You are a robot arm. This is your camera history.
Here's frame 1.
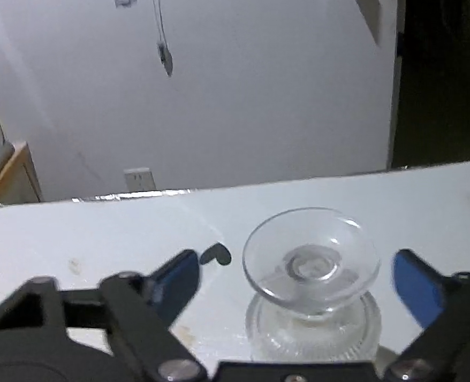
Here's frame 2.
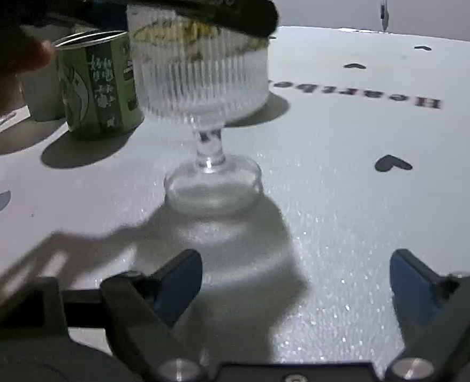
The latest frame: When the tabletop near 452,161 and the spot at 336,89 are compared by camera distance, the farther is the spot at 336,89.
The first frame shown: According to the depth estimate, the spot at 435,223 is 31.6 cm from the camera.
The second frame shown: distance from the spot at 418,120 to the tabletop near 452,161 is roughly 7.2 cm
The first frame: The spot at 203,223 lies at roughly 35.9 cm from the camera.
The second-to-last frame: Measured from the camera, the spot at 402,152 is 161.6 cm away.
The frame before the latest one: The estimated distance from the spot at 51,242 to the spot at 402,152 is 156.3 cm.
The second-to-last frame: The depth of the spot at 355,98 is 95.2 cm.
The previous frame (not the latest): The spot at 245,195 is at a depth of 38.2 cm.
